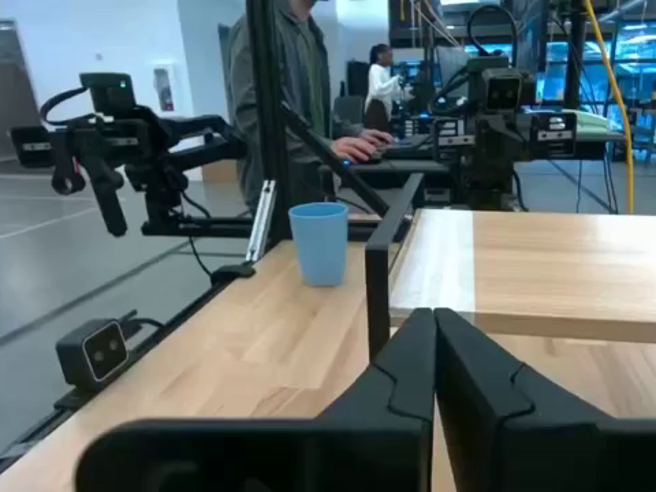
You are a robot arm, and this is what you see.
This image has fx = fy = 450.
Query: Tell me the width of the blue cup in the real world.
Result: ~7.0 cm.
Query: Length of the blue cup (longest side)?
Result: ~12.0 cm.
